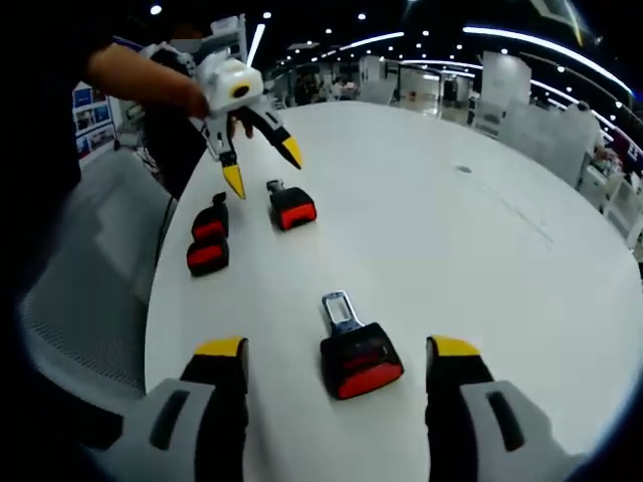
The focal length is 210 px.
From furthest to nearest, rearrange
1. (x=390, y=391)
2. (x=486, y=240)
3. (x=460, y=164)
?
(x=460, y=164), (x=486, y=240), (x=390, y=391)

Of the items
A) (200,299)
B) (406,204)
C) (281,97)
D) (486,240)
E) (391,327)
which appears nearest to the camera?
(391,327)

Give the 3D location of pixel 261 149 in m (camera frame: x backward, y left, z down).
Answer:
(-0.565, 0.200, -0.292)

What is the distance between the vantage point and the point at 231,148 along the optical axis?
0.781 feet

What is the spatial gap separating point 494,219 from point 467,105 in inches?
226.28

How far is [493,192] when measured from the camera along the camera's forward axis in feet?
1.03

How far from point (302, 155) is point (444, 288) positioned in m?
0.43

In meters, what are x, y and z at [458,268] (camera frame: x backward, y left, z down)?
(-0.200, -0.142, 0.024)

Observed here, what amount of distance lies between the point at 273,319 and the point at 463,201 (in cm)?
32.6

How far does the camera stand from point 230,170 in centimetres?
24.5

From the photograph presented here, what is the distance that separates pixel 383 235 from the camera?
0.809ft

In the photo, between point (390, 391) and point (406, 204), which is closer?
point (390, 391)

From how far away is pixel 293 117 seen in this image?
0.95m

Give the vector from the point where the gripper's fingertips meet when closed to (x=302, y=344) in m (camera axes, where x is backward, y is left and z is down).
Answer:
(-0.034, 0.025, 0.018)

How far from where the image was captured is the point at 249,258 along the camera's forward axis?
0.24 metres

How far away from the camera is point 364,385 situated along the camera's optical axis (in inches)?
4.48

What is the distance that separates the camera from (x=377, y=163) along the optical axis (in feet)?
1.34

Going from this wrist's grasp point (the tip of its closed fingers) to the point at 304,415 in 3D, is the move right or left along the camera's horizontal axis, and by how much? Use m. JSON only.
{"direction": "left", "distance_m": 0.021}

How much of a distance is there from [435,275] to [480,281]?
5.6 cm

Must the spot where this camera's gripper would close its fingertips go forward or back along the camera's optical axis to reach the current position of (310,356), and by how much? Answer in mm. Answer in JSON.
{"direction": "forward", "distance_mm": 27}

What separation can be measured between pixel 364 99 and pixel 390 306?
182.0cm

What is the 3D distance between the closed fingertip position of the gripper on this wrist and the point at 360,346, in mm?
17

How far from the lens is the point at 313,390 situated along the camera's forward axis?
13.2cm

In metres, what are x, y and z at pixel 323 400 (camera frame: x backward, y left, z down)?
(-0.125, 0.004, 0.112)

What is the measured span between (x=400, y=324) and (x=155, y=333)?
256mm

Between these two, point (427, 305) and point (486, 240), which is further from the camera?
point (486, 240)
